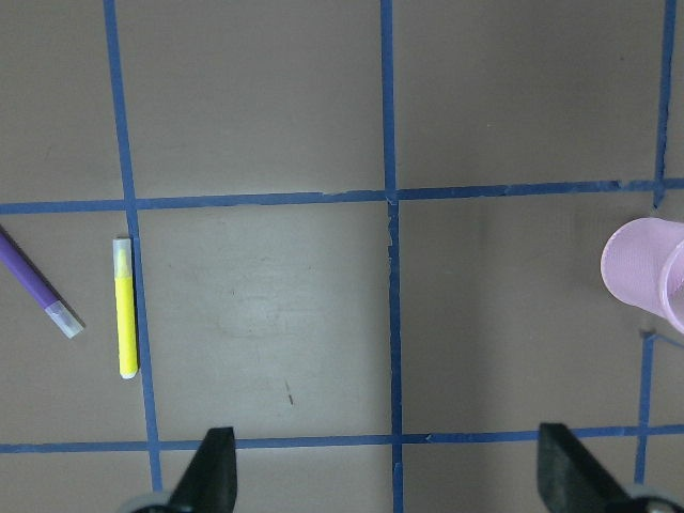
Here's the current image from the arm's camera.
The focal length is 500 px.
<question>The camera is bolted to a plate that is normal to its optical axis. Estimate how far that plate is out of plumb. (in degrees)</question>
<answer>81 deg</answer>
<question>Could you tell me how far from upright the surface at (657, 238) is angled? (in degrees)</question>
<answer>2 deg</answer>
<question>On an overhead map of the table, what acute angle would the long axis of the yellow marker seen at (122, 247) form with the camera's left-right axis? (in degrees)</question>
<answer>90 deg</answer>
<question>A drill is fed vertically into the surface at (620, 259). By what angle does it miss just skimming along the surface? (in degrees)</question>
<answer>2 deg</answer>
